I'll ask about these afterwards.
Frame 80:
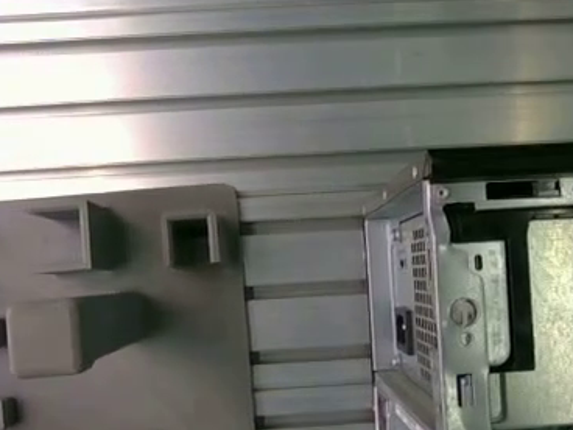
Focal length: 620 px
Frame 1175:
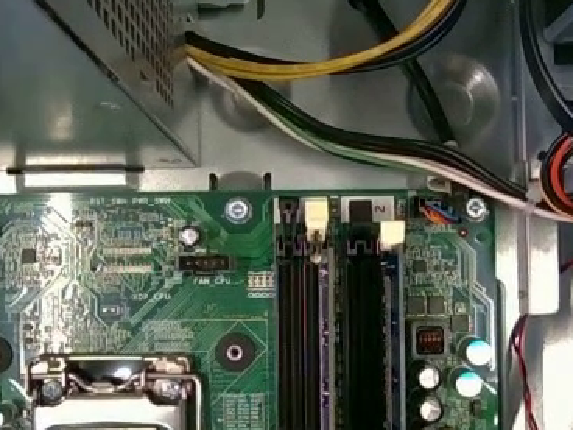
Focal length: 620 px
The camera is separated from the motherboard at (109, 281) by 18.9 cm.
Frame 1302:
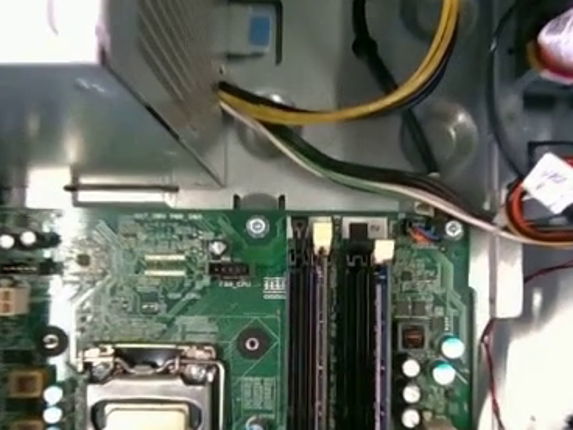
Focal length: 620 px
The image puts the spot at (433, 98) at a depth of 24.4 cm.
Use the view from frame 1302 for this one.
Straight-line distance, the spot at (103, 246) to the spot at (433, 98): 13.9 cm.
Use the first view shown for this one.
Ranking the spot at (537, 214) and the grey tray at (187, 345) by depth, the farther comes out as the grey tray at (187, 345).
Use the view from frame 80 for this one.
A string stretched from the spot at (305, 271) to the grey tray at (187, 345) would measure 8.4 cm.
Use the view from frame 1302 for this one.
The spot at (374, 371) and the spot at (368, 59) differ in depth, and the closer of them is the spot at (374, 371).
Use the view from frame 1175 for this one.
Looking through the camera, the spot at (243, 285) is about 18.8 cm away.
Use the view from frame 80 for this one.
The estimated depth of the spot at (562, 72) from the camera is 39.3 cm.
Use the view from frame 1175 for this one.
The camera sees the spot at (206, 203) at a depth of 19.1 cm.
